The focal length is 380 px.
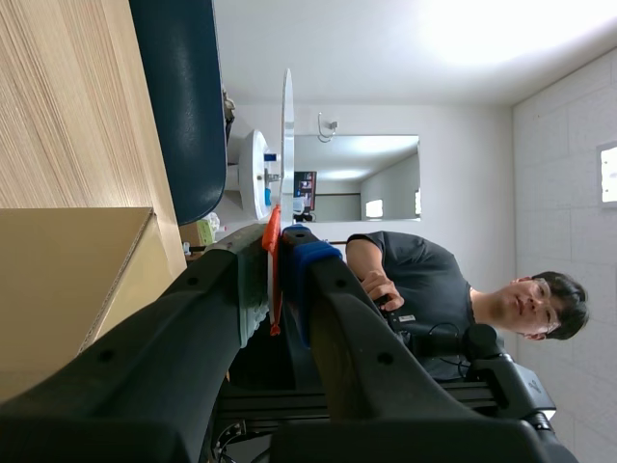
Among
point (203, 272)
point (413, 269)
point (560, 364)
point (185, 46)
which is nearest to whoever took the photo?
point (203, 272)

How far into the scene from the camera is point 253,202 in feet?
7.254

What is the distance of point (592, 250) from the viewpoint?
6.355 ft

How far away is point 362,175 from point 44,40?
260.8cm

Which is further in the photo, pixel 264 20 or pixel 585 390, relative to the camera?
pixel 585 390

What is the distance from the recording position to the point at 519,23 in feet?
5.203

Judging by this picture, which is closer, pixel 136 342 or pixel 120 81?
pixel 136 342

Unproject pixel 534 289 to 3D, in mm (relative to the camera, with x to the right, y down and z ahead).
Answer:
(609, 168, 1035)

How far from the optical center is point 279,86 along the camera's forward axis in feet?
7.296

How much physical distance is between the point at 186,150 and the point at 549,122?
2337mm

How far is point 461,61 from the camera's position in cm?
193.1

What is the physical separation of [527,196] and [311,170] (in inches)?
57.10

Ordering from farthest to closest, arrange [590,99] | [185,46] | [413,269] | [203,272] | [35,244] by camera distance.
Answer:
1. [590,99]
2. [413,269]
3. [185,46]
4. [35,244]
5. [203,272]

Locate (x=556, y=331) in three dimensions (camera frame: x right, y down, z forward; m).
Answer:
(0.659, 0.278, 1.015)

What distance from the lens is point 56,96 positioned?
27.1 cm

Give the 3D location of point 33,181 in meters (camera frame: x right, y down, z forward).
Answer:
(-0.185, -0.031, 0.246)

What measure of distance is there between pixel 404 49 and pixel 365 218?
1.243 meters

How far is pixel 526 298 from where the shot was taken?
1.035 m

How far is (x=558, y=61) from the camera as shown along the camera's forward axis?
6.263 feet

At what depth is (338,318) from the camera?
0.077 meters

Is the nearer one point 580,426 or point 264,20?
point 264,20

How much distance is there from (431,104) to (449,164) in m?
0.416

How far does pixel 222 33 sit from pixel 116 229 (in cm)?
177.7
